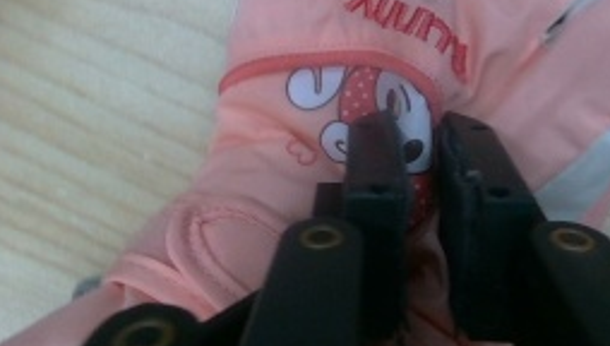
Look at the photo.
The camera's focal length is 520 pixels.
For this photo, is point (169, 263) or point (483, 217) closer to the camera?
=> Looks like point (483, 217).
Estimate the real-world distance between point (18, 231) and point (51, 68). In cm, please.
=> Just about 4.3 cm.
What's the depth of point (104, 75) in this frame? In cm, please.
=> Roughly 14.2 cm.
